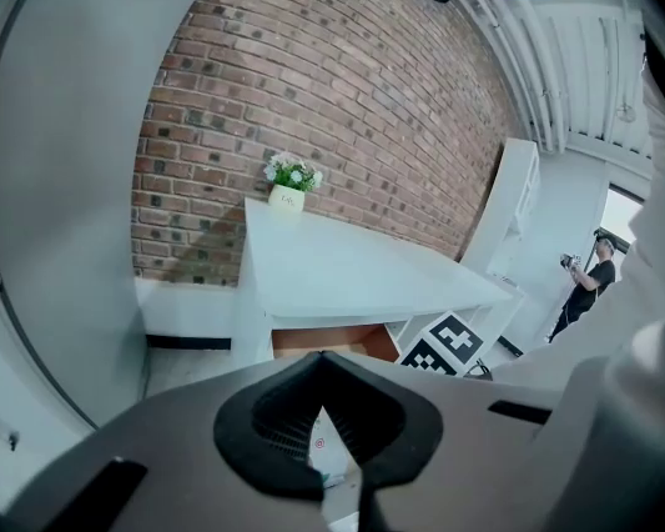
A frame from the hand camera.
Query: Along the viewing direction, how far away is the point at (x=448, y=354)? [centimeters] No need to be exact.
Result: It's 15 cm away.
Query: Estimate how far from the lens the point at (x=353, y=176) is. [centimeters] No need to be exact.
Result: Roughly 77 cm.
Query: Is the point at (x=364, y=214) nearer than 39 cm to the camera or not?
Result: nope
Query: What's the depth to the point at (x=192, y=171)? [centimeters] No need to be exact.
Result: Roughly 49 cm from the viewpoint.
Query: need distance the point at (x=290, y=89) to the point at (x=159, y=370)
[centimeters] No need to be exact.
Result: ~125 cm
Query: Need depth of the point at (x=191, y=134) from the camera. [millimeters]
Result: Depth: 428 mm.
